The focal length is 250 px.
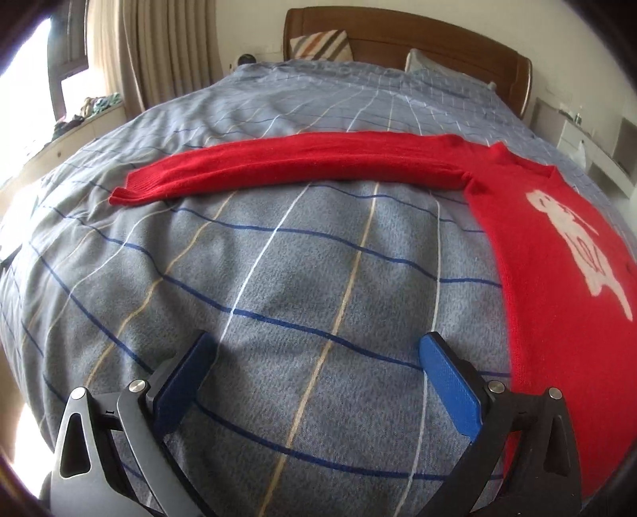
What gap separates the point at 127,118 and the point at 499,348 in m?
1.93

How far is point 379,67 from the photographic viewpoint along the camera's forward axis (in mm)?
967

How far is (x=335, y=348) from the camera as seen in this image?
9.2 centimetres

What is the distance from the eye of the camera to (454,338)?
94 mm

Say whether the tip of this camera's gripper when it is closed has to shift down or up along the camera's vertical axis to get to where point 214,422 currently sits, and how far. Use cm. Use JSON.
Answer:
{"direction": "down", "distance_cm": 2.2}

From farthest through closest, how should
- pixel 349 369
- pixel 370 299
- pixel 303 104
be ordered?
pixel 303 104
pixel 370 299
pixel 349 369

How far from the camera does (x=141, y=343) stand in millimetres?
84

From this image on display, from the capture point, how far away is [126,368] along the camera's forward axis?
0.247 ft

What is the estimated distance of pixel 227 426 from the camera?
0.07 meters

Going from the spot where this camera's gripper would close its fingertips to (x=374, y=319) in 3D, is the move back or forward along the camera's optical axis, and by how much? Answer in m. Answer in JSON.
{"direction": "back", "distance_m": 0.030}

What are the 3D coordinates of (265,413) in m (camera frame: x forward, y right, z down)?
(0.074, -0.018, 0.052)

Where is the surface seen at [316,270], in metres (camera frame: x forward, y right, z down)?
(0.119, 0.001, 0.003)

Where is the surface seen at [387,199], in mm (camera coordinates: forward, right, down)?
(160, 49, -44)

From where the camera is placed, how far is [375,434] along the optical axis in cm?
7.0

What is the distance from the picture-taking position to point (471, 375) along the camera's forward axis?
65 mm

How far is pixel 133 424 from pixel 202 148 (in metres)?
0.27

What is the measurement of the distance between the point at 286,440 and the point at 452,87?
1.53 meters

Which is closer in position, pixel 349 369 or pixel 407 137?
pixel 349 369

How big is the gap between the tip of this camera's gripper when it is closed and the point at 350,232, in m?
0.06

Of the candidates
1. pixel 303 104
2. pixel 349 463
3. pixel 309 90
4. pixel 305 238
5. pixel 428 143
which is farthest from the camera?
pixel 309 90

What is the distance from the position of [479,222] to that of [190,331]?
0.658ft

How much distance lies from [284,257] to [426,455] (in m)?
0.11

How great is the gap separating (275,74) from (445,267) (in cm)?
98.3

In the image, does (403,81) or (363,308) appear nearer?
(363,308)

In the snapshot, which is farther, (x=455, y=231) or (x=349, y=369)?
(x=455, y=231)

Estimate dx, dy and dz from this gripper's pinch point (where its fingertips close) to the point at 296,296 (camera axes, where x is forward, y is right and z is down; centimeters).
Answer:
(-2.2, -0.8, -2.1)

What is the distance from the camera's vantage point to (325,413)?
0.246ft
